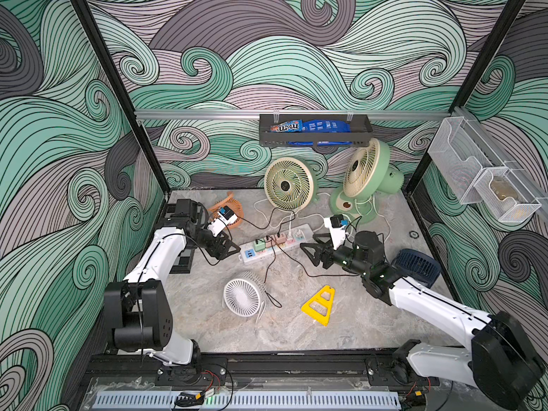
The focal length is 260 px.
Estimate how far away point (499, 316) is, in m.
0.441
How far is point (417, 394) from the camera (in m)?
0.717
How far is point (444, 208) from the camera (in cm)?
102.9
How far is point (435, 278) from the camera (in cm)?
86.8
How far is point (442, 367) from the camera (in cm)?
54.4
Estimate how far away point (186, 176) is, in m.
1.229
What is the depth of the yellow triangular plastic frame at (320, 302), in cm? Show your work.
Real size ≈ 12.7 cm
Endpoints: (312, 319), (329, 286)
Apparent size = √((329 - 312)² + (319 - 286)²) = 37 px
Depth = focal length × real size / apparent size = 260 × 12.7 / 37 = 89.2 cm
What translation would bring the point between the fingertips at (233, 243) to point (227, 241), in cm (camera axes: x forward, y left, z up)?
-8.9, 0.5, 1.7
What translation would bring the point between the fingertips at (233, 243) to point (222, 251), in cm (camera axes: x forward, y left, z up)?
-9.5, 1.8, -1.1
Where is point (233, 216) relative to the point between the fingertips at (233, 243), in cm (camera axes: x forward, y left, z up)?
-7.6, -1.0, 9.2
